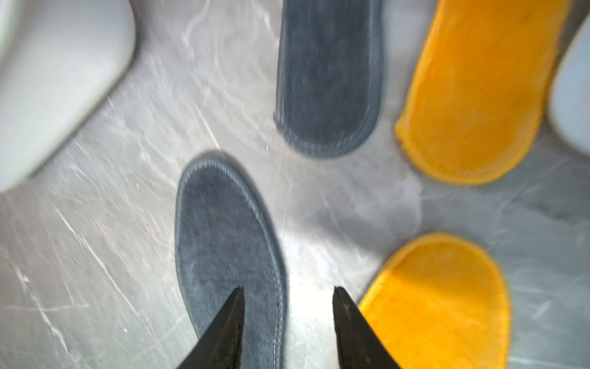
[request] How far off is the spot at (522, 19) from whoever took this picture, in cm? A rough figure will do. Answer in a sentence.
[reply] Measured from the camera, the spot at (522, 19) is 10 centimeters away.
[request] Can you tell me whether the spot at (213, 201) or the spot at (406, 288) is closer to the camera? Answer in a sentence.
[reply] Of the spot at (213, 201) and the spot at (406, 288), the shallower in depth is the spot at (406, 288).
[request] What distance separates the spot at (492, 257) from the camera, in cm? A rough figure will do. Answer in a sentence.
[reply] In this image, the depth of the spot at (492, 257) is roughly 12 centimeters.
[request] Depth of the spot at (338, 207) from the viewer, in cm? A rough figure will do. Answer in a sentence.
[reply] Looking through the camera, the spot at (338, 207) is about 13 centimeters away.
